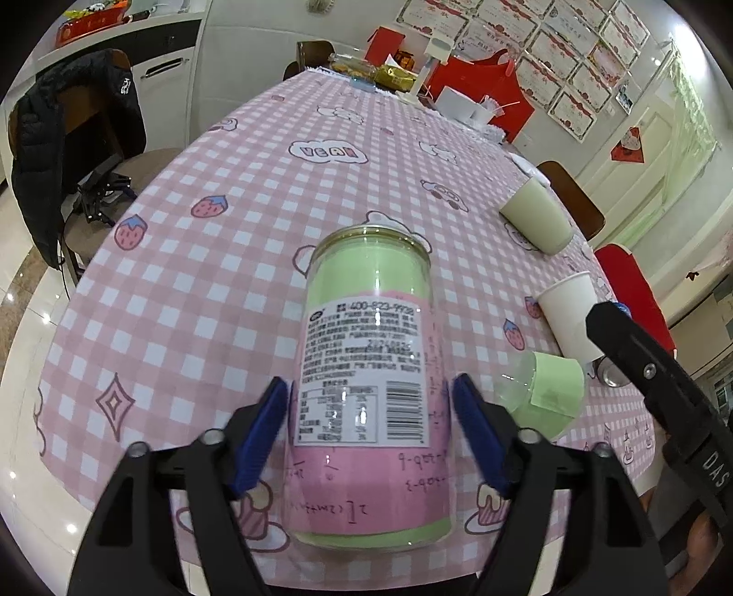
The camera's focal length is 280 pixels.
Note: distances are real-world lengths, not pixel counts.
Tell me the distance between point x=364, y=168 and point x=249, y=420.

About 28.9cm.

Give the depth of point x=364, y=168 relative to the camera.

About 29.4cm.

Would you say point x=349, y=546 is behind point x=230, y=196, depth-wise, from the camera's view? Yes or no?

No.

How much distance separates the camera from point x=402, y=405?

About 8.8cm.

Give the depth of point x=249, y=420 relative to the camera.

About 8.1cm.

Depth of point x=306, y=109 from the viewer?

About 35.0cm.

